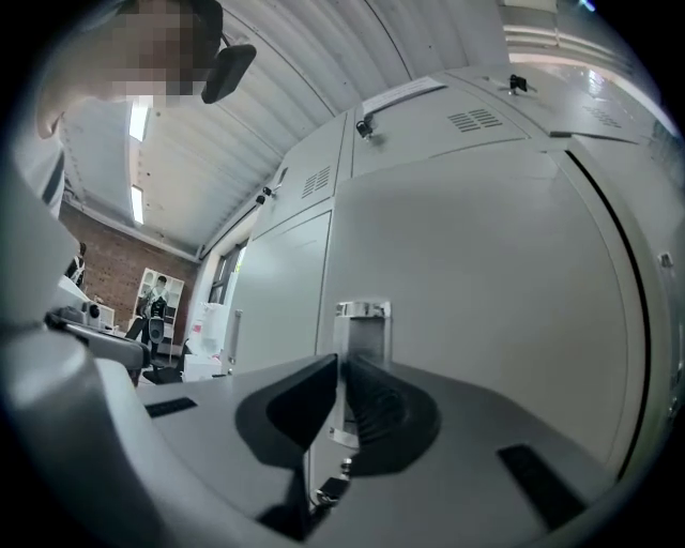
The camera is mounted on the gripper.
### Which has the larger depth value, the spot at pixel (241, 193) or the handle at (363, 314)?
The spot at pixel (241, 193)

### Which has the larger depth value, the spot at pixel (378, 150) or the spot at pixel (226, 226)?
The spot at pixel (226, 226)

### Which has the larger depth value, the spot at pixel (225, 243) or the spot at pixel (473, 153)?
The spot at pixel (225, 243)

